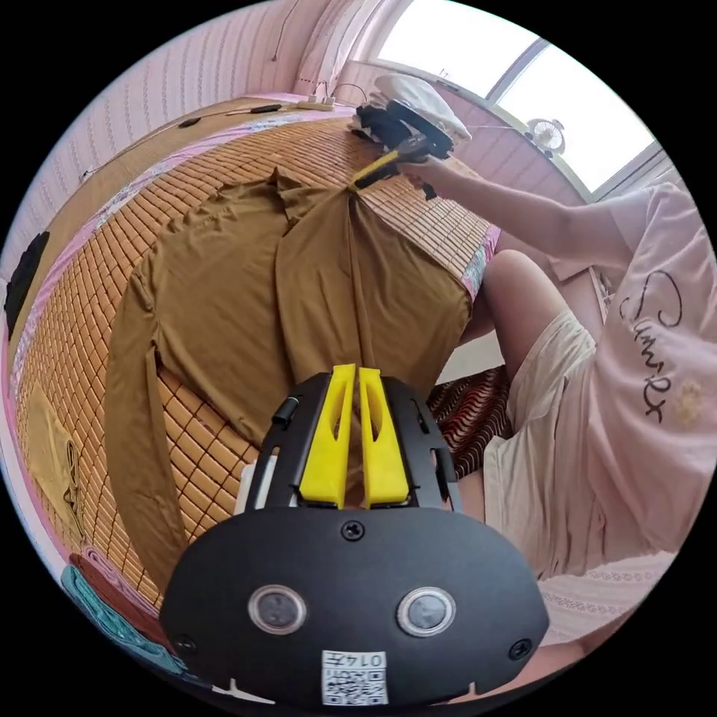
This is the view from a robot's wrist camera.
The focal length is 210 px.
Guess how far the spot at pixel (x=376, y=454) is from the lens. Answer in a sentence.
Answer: The estimated depth of the spot at pixel (x=376, y=454) from the camera is 7.2 cm.
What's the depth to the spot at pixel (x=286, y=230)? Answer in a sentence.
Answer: The camera's distance to the spot at pixel (x=286, y=230) comes out to 29.9 cm.
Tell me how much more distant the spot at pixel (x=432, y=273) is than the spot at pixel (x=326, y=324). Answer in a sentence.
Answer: The difference in camera distance, the spot at pixel (x=432, y=273) minus the spot at pixel (x=326, y=324), is 8.1 cm.
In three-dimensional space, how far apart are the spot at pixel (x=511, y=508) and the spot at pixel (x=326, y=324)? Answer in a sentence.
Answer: Taking depth into account, the spot at pixel (x=511, y=508) and the spot at pixel (x=326, y=324) are 35.2 cm apart.
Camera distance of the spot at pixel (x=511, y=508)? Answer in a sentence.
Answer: The estimated depth of the spot at pixel (x=511, y=508) from the camera is 19.3 cm.
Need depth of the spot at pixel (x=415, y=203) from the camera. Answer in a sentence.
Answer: Relative to the camera, the spot at pixel (x=415, y=203) sits at a depth of 41.8 cm.
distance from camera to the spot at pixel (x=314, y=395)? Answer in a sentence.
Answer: The estimated depth of the spot at pixel (x=314, y=395) from the camera is 9.6 cm.
